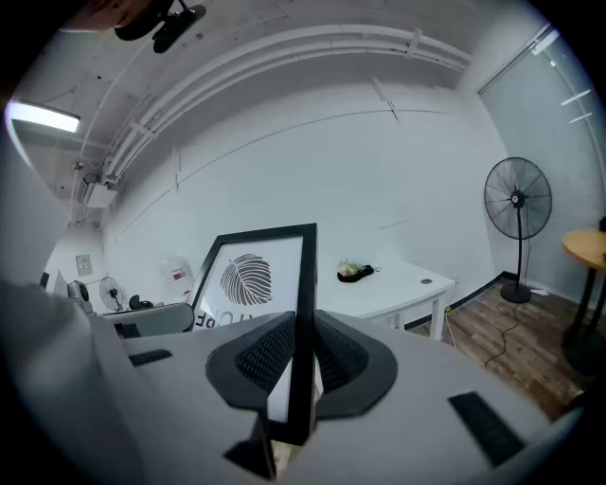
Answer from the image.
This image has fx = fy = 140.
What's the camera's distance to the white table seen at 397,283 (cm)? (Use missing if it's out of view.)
Approximately 77.1 cm.
